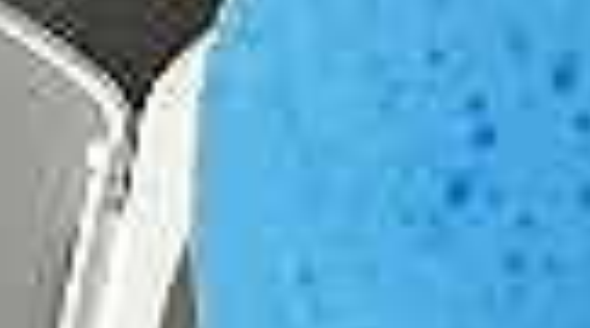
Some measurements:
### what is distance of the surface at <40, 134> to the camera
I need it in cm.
Roughly 42.1 cm from the viewpoint.

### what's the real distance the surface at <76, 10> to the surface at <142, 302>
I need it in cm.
36.4 cm

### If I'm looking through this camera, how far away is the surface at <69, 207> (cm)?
Estimated at 43.0 cm.

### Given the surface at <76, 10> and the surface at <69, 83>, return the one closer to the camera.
Should be the surface at <69, 83>.

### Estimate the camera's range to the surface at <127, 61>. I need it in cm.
Somewhere near 67.6 cm.

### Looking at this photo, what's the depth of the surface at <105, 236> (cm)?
41.9 cm or so.

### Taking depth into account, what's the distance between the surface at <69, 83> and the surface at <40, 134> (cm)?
It's about 3.6 cm.

